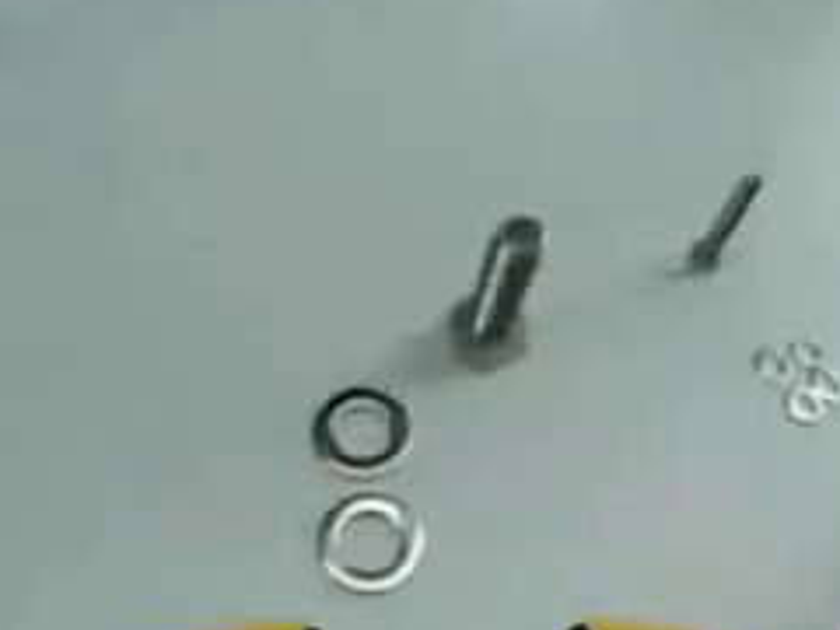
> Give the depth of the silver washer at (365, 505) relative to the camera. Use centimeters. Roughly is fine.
around 26 cm
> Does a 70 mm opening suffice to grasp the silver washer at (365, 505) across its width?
yes
